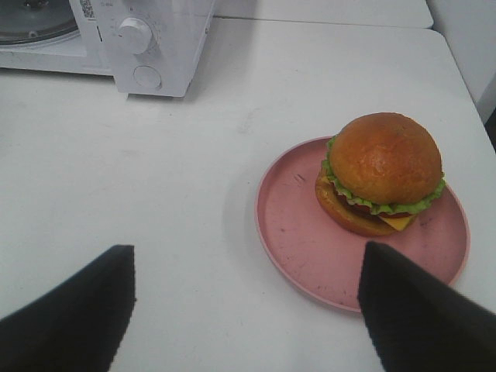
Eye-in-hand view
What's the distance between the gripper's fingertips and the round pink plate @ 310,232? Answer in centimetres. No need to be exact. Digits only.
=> 29
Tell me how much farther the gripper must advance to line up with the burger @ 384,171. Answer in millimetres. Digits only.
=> 218
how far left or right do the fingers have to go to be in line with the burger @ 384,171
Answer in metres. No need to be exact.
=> right by 0.13
